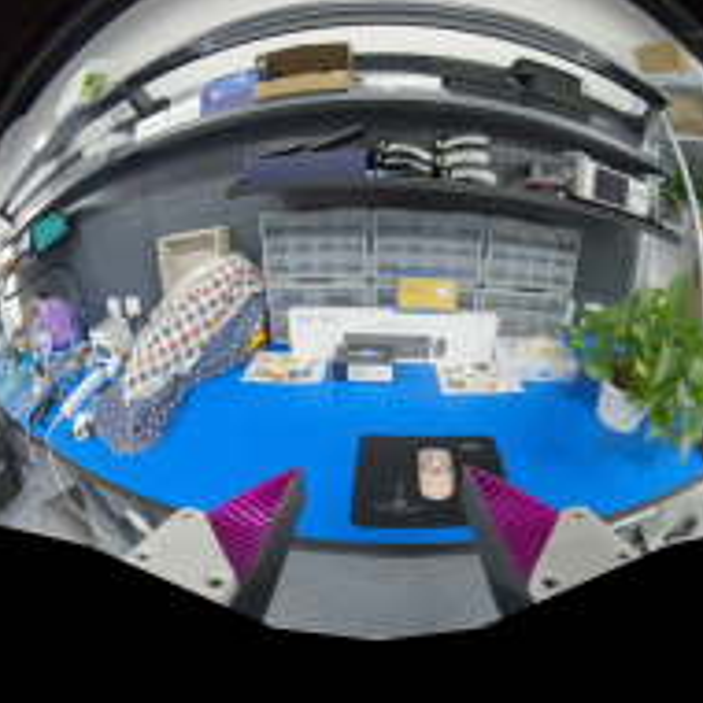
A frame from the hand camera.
Query: Compute the norm of the vector from the point at (186,490) to the point at (456,579).
[A] 1518 mm
[B] 1077 mm
Result: [B]
Query: dist the point at (505,445) to the point at (523,345)?
[A] 208 mm
[B] 310 mm
Result: [B]
Query: Which object has the greater depth, the point at (523,345) or the point at (505,445)?
[A] the point at (505,445)
[B] the point at (523,345)
Result: [B]
Query: Find the depth of the point at (564,368).
[A] 709 mm
[B] 1485 mm
[C] 338 mm
[D] 3111 mm
Result: [A]
Query: Which lies at the greater depth: the point at (297,312) or the point at (186,490)?
[A] the point at (297,312)
[B] the point at (186,490)
Result: [A]
Query: What is the Euclidean distance between the point at (475,312) and the point at (564,368)?
[A] 620 mm
[B] 130 mm
[C] 60 mm
[D] 284 mm
Result: [D]
Query: Which lies at a shorter distance from the camera: the point at (456,579) or the point at (475,312)?
[A] the point at (456,579)
[B] the point at (475,312)
Result: [B]
